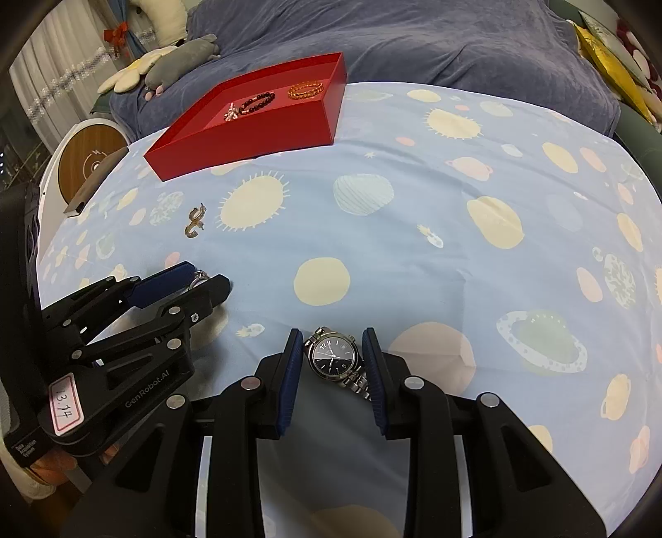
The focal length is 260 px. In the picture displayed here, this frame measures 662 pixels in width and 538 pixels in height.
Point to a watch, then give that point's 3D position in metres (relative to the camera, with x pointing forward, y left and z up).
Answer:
(336,357), at (0.113, -0.002, -0.041)

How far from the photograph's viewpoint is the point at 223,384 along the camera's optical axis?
12.7 cm

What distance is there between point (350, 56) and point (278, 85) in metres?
0.404

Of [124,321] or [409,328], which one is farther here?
[124,321]

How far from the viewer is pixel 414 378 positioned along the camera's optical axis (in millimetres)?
79

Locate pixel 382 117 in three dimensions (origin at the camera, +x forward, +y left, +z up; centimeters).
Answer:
(24.6, -5.7, 17.0)

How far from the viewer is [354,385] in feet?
0.373

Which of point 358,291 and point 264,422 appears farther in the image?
point 358,291

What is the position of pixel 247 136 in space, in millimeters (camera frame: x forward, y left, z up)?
(220, 83, 131)

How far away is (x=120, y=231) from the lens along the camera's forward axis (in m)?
0.240

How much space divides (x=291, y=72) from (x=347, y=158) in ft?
0.922

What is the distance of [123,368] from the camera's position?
0.235 feet

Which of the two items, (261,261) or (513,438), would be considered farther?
(261,261)

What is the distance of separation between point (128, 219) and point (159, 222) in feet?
0.270

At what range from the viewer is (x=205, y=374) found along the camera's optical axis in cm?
13.2

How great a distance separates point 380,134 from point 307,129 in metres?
0.073

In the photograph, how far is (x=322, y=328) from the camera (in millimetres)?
124

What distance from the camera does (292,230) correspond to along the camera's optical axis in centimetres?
17.9
